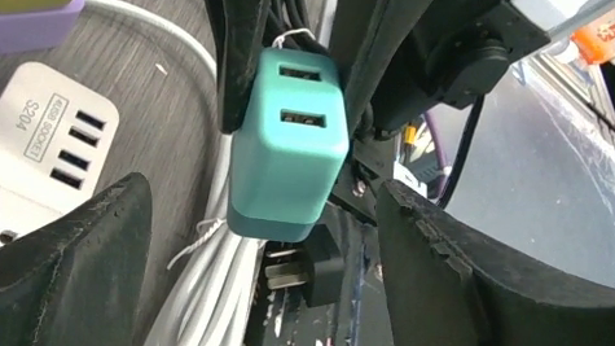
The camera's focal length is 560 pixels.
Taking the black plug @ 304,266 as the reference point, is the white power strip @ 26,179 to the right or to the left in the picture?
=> left
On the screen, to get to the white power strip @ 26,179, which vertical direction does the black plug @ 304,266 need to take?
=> up
